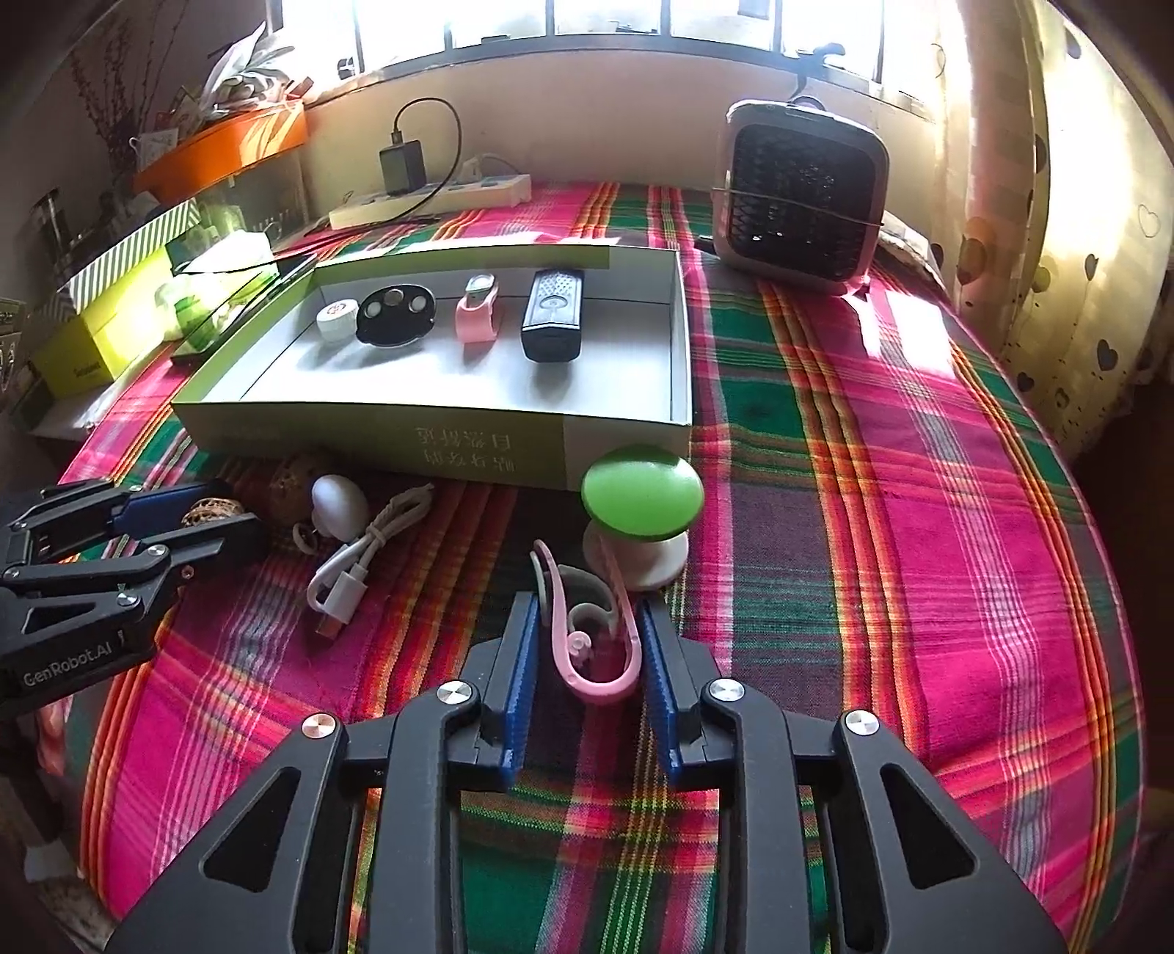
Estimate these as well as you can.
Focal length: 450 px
### Before the grasp: does the black remote fit within a 4.9cm grip aperture? (Y/N)
Y

### Depth of the pink clip at pixel (x=596, y=693) from the viewer in centimeters?
Approx. 10.0cm

### Which of the small heater and the box at pixel (x=438, y=405) is the camera farther from?
The small heater

